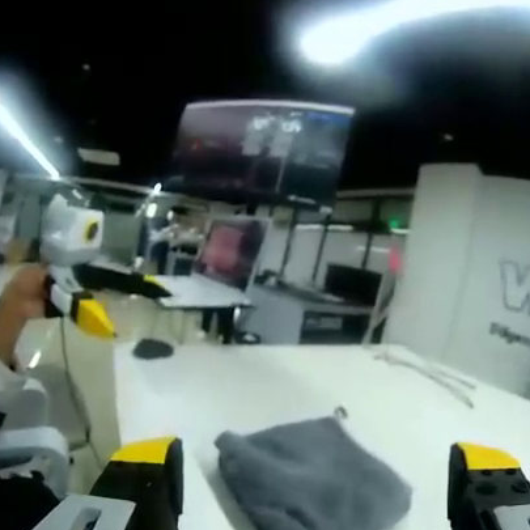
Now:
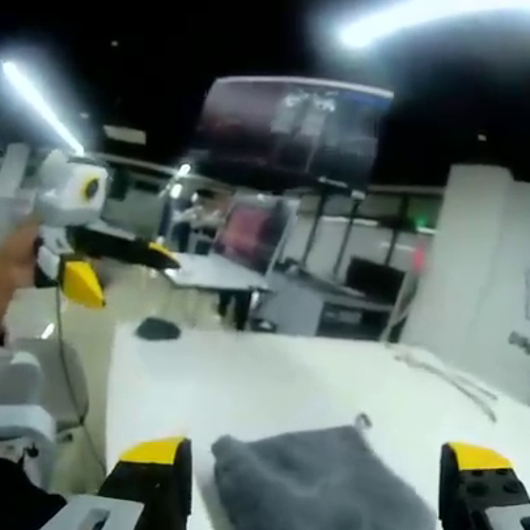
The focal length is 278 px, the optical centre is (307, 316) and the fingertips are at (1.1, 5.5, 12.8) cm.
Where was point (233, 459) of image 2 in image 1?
[234, 449]
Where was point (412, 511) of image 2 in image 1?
[385, 480]
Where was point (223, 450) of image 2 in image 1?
[225, 443]
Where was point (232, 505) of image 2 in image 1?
[236, 486]
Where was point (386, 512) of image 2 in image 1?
[365, 483]
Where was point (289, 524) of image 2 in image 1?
[285, 497]
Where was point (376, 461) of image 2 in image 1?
[353, 443]
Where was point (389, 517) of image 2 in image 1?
[367, 486]
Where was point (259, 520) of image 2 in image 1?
[260, 496]
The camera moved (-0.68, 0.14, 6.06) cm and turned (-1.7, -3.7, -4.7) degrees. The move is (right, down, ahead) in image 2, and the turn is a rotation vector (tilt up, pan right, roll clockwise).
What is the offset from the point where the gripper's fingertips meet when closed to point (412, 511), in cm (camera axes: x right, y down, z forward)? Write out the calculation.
Same point in image 1: (385, 480)
Lens distortion: too large to triangulate
Depth: about 20.5 cm
Right of the camera: about 10.1 cm
Down from the camera: about 18.7 cm
Offset = (right, down, depth) - fingertips = (10.1, 18.7, 20.5) - (1.1, 5.5, 12.8) = (9.0, 13.2, 7.7) cm
Is that point where the fingertips would close? no
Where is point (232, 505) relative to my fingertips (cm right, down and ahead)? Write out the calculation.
Same point in image 1: (236, 486)
Lens distortion: too large to triangulate
Depth: about 19.0 cm
Right of the camera: about -6.4 cm
Down from the camera: about 16.1 cm
Offset = (right, down, depth) - fingertips = (-6.4, 16.1, 19.0) - (1.1, 5.5, 12.8) = (-7.5, 10.6, 6.2) cm
Is that point where the fingertips would close? no
